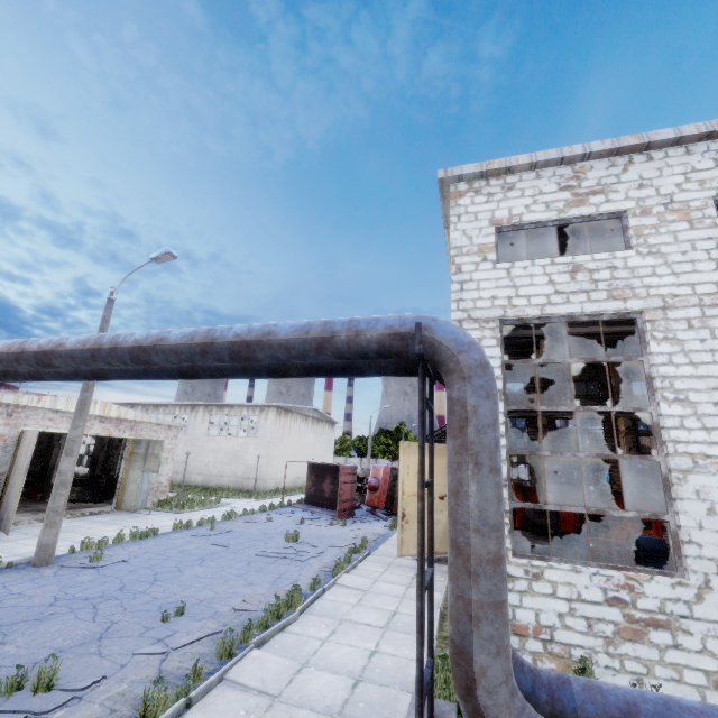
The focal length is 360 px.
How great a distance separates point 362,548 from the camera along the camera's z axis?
1466cm

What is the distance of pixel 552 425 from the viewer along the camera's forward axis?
23859mm

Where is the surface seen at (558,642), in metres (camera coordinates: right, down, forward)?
(3.67, 5.22, 6.61)

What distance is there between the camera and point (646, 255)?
797 centimetres

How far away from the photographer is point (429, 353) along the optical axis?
4324 millimetres

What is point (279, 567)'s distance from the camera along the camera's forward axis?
11.7 metres

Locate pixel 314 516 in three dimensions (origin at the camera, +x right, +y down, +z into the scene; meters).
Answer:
(-2.69, 9.56, 21.77)

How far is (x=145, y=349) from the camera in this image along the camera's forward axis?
5.59 metres

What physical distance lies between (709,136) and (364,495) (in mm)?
27065

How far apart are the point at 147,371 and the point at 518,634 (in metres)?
8.66

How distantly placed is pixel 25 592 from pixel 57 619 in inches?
86.1

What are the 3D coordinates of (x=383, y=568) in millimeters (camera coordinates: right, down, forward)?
(824, 7144, 12258)

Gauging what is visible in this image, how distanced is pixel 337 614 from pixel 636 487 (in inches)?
826

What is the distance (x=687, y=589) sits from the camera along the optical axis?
6.29m

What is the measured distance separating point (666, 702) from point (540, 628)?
11.1ft

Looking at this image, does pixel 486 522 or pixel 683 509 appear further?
pixel 683 509

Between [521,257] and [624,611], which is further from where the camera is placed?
[521,257]

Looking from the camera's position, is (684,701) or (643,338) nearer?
(684,701)

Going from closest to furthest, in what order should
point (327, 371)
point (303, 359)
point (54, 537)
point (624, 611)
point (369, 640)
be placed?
point (303, 359) < point (327, 371) < point (624, 611) < point (369, 640) < point (54, 537)

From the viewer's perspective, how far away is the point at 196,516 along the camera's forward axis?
19.8m

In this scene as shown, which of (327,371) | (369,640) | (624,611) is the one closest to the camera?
(327,371)

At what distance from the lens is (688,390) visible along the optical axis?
7074mm

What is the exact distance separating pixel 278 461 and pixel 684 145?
33.4m
